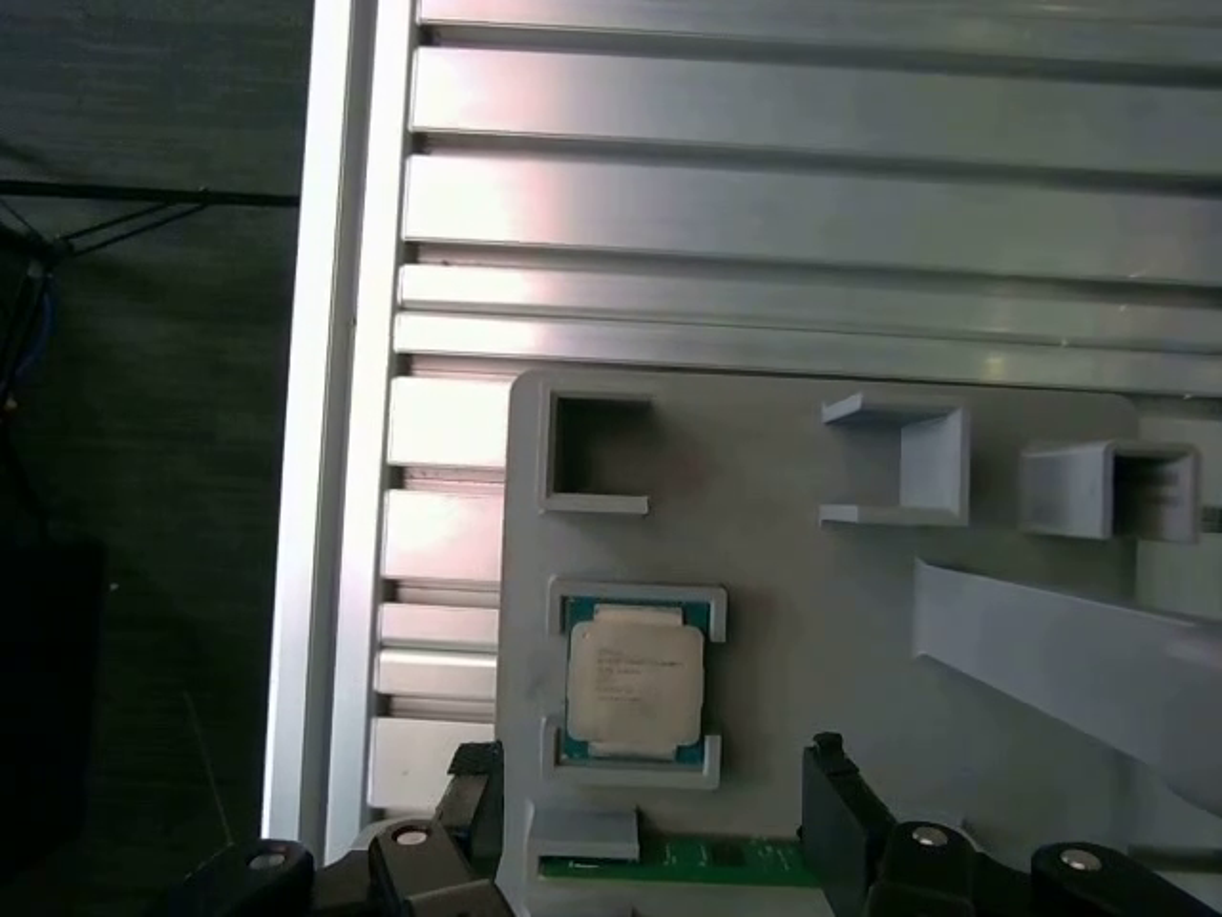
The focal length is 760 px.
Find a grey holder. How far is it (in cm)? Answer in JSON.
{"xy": [1104, 488], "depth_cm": 21.9}
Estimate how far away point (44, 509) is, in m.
1.120
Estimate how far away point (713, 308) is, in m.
0.268
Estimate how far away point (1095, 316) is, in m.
0.267
